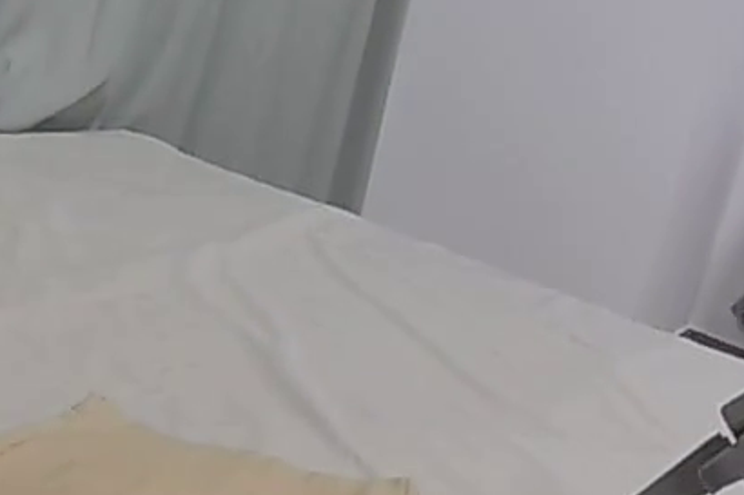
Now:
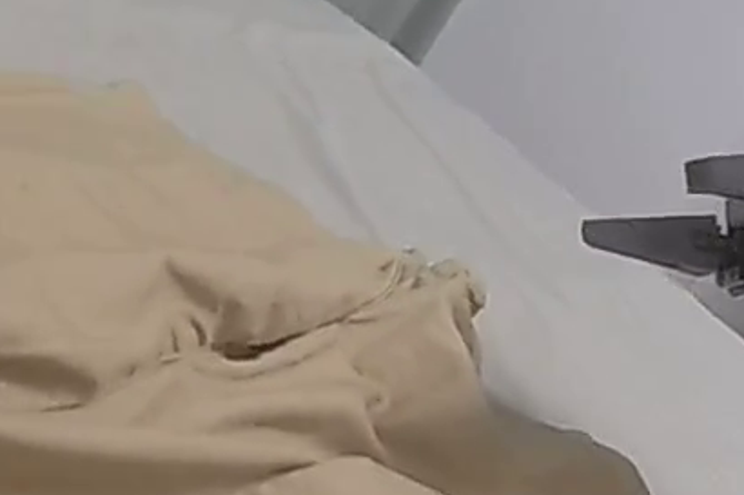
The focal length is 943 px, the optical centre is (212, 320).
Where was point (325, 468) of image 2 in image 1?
out of view
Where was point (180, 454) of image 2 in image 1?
out of view
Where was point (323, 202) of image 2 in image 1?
[304, 441]
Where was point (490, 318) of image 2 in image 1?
[493, 494]
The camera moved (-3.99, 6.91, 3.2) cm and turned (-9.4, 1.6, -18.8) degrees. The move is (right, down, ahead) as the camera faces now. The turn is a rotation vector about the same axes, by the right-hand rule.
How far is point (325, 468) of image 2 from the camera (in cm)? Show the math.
Match in image 1: out of view, so can't triangulate
Estimated depth: about 32.7 cm
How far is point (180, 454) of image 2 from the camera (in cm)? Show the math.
Match in image 1: out of view, so can't triangulate
Estimated depth: about 28.3 cm
